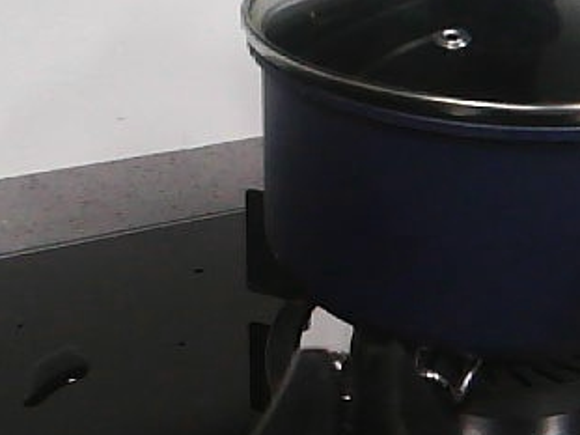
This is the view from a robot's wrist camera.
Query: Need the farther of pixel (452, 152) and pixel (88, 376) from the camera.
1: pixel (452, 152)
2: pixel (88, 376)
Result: 2
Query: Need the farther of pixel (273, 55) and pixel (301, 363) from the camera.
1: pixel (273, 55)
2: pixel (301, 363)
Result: 1
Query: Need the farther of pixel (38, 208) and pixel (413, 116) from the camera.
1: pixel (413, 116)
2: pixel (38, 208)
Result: 2
